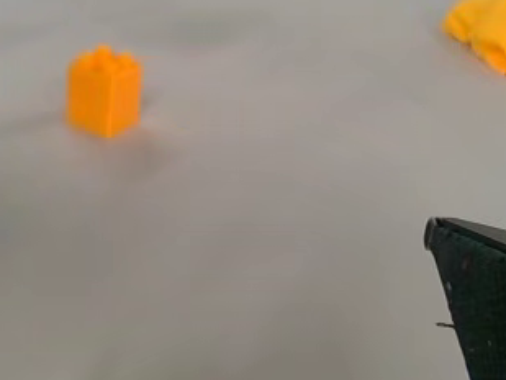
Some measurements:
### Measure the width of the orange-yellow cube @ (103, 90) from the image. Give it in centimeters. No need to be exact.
about 4 cm

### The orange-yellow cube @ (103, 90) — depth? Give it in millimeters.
about 358 mm

